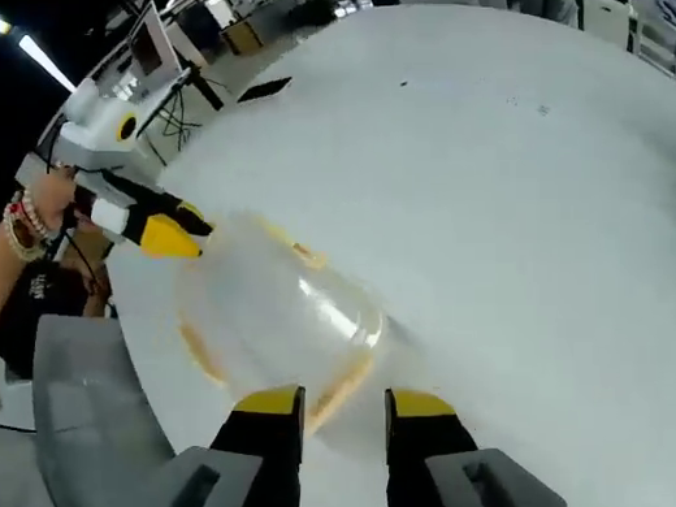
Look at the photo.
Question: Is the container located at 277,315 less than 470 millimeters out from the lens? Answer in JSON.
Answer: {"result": true}

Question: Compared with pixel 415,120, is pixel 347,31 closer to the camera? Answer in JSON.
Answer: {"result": false}

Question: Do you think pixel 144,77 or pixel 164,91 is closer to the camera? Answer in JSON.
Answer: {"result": "pixel 164,91"}

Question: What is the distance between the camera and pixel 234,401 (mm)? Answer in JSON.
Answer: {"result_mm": 229}

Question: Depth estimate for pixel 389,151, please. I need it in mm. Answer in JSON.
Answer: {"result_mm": 305}

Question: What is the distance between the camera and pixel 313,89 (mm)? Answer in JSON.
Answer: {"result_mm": 459}

